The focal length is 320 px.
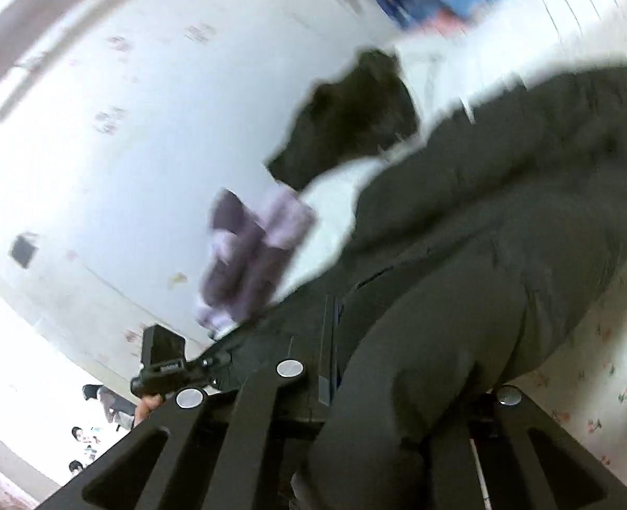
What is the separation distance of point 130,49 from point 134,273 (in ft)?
2.949

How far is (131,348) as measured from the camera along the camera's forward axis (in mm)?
926

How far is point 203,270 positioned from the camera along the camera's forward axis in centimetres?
101.8

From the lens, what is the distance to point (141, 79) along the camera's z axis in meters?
0.985

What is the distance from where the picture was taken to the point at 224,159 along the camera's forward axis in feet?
3.512

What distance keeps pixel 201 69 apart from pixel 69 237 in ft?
2.610

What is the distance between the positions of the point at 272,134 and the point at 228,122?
0.571 feet

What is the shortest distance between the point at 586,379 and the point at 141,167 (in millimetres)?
1195

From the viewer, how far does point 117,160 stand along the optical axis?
94.6 cm

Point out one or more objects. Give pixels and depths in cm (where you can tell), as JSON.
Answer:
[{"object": "purple folded cloth", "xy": [254, 249], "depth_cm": 72.0}, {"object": "jacket", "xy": [474, 249]}]

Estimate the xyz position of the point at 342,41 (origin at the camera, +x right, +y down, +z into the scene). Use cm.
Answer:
(11.3, -95.9, 123.1)

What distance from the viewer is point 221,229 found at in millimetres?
793

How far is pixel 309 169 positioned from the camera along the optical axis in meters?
0.982

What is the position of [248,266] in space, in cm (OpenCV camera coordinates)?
(-14.5, 2.7, 71.2)

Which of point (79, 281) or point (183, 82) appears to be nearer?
point (79, 281)

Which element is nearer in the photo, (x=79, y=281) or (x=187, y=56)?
(x=79, y=281)

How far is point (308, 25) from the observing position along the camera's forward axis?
48.14 inches
